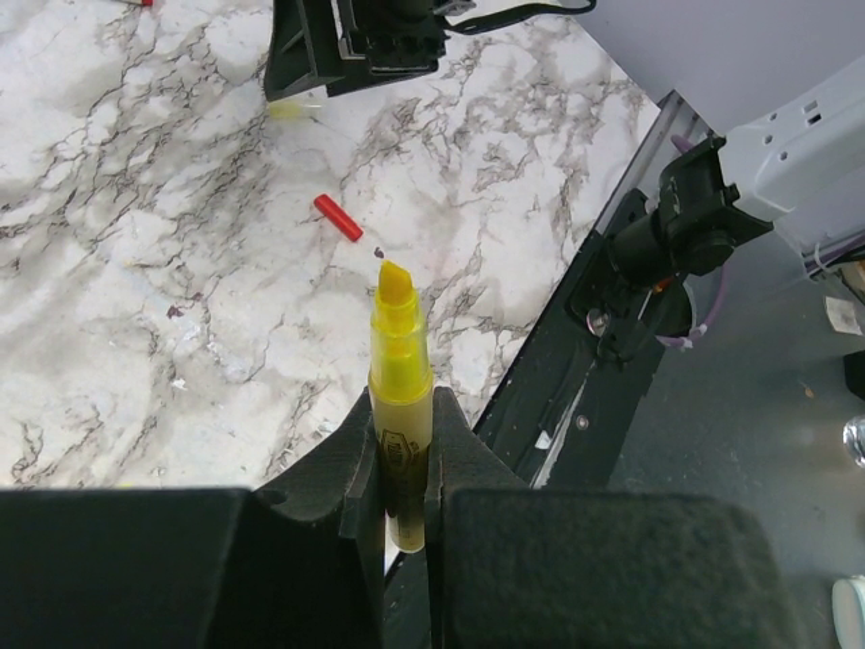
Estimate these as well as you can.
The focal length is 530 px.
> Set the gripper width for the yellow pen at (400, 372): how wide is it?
Around 1.1 cm.
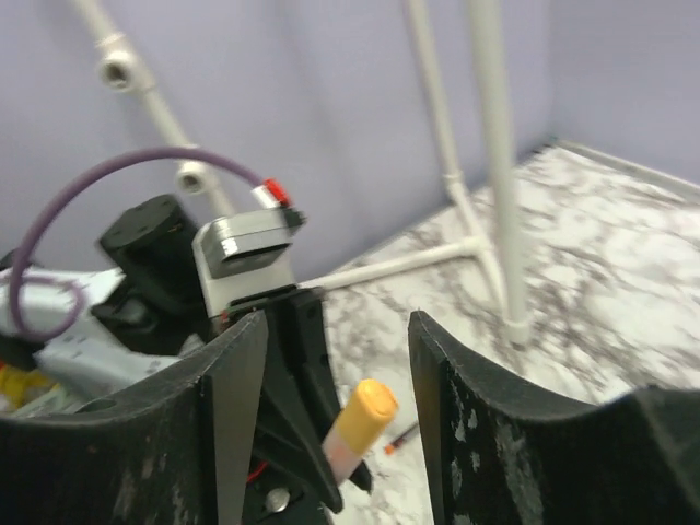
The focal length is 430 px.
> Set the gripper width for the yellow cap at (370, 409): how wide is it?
Around 2.1 cm.
